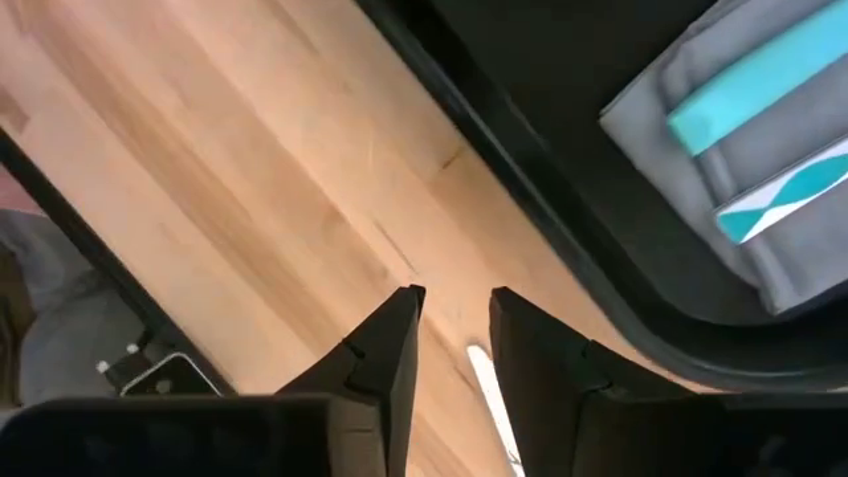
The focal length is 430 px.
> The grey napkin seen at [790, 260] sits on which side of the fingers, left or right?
right
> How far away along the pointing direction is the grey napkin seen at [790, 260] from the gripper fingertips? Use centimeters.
5.7
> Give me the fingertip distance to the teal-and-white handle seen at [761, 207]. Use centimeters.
13.0
